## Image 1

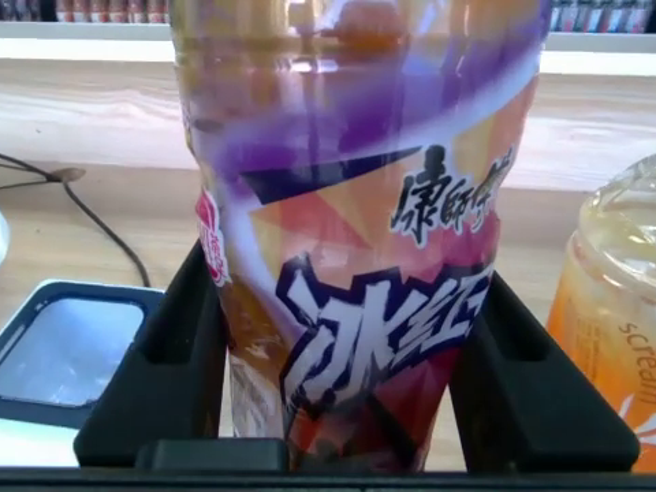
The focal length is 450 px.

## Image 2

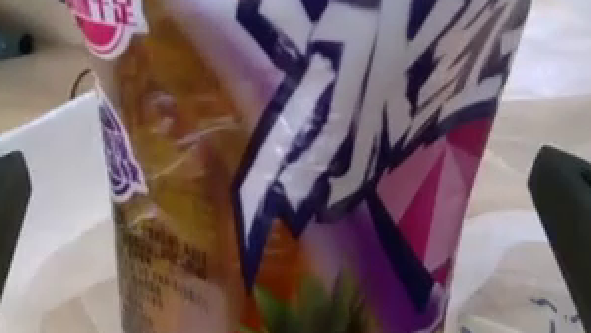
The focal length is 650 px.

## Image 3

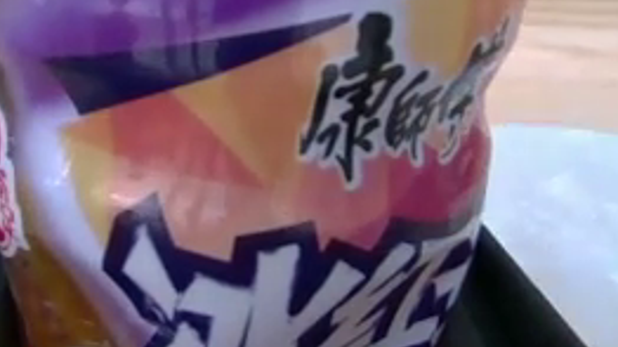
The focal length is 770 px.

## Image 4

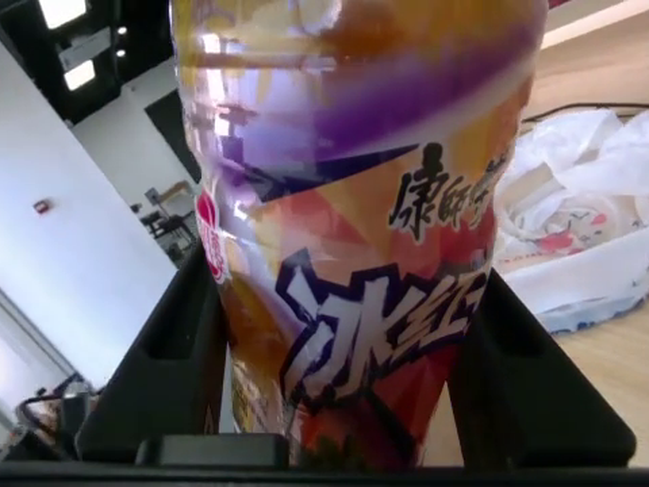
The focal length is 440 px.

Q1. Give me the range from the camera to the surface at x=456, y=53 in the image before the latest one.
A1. ~70 mm.

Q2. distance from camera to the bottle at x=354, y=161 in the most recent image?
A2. ~62 mm.

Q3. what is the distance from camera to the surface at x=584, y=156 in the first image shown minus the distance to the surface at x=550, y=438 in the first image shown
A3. ~441 mm.

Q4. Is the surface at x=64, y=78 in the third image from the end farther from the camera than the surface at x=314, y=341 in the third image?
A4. Yes.

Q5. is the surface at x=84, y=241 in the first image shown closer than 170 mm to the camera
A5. No.

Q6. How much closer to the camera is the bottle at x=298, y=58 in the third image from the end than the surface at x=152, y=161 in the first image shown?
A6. 519 mm.

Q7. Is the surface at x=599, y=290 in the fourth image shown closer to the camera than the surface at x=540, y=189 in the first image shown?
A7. Yes.

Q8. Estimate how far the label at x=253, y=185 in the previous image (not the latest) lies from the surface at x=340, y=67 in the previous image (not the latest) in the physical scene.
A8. ~12 mm.

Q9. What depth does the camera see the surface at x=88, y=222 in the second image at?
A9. ~174 mm.

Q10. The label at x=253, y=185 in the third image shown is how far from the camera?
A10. ~66 mm.

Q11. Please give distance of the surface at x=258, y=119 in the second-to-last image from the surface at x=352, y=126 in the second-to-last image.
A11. ~9 mm.

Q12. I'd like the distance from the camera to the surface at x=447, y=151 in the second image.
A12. ~78 mm.

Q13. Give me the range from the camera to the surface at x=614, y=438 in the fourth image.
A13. ~68 mm.

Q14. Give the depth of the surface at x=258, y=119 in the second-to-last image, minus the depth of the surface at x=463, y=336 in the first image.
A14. -24 mm.

